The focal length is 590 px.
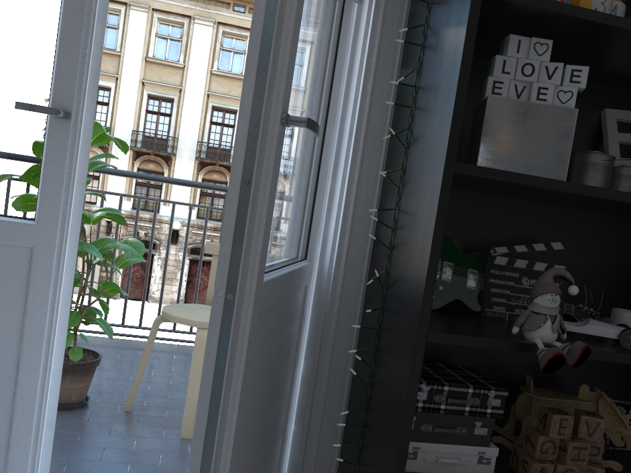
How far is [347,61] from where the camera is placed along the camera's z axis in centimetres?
151

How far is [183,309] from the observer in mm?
2502

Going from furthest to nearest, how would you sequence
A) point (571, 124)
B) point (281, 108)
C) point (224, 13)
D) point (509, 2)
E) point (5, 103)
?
point (224, 13) > point (5, 103) > point (571, 124) > point (509, 2) > point (281, 108)

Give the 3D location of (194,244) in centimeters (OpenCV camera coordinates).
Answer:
(-473, 33, 2327)

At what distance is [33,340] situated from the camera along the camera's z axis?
4.62 ft

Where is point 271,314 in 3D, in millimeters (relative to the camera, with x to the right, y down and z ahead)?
(-83, 146, 1105)

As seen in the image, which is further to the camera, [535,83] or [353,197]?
[353,197]

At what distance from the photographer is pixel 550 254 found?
1454 millimetres

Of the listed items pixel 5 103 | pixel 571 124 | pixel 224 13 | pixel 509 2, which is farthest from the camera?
pixel 224 13

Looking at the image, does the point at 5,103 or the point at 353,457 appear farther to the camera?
the point at 5,103

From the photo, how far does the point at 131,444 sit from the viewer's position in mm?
2114

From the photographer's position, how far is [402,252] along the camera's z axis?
1.18m

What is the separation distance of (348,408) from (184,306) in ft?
4.44

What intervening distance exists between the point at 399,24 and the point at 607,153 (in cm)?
58

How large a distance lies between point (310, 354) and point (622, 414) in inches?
29.2

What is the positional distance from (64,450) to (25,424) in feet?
2.12

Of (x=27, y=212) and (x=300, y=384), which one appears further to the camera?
(x=300, y=384)

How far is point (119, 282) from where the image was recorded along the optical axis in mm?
22818

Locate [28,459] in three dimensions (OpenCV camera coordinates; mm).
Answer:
(-694, 539, 1426)

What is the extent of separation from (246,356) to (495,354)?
756mm

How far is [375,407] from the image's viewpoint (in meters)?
1.20

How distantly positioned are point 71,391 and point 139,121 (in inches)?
856

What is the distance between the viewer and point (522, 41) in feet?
3.64
